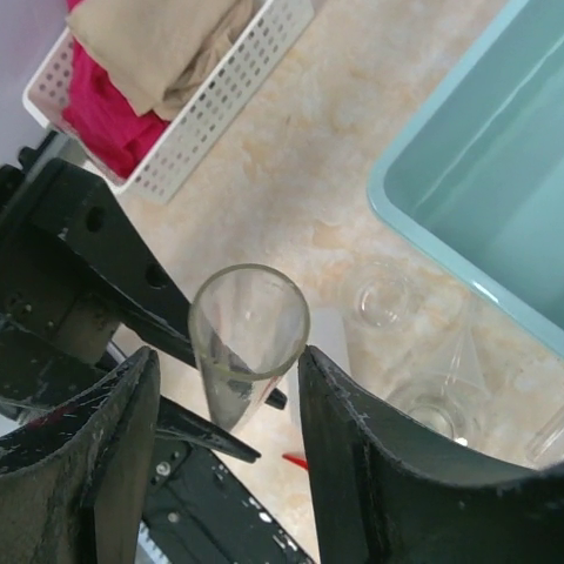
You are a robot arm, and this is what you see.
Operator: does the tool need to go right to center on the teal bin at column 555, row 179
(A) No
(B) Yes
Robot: (B)
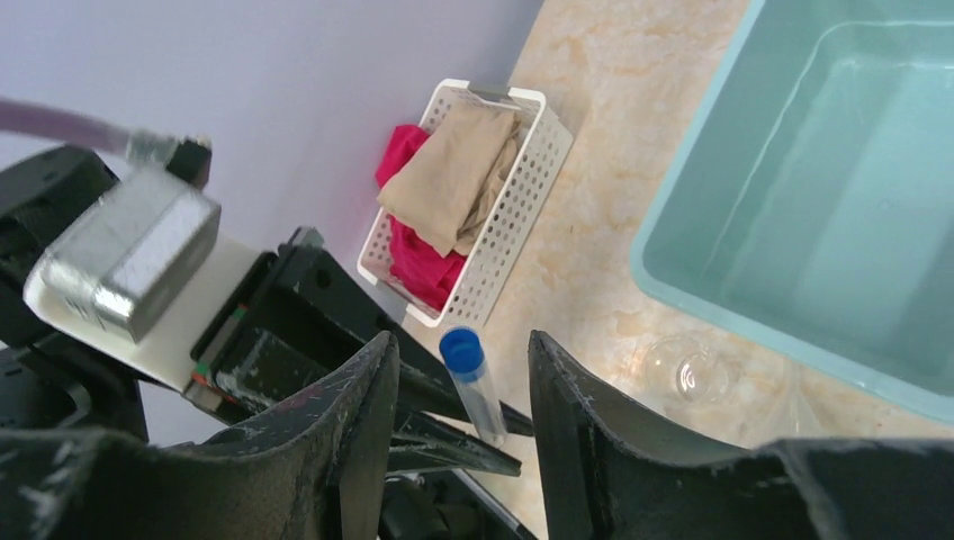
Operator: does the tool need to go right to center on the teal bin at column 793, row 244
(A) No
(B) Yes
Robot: (B)
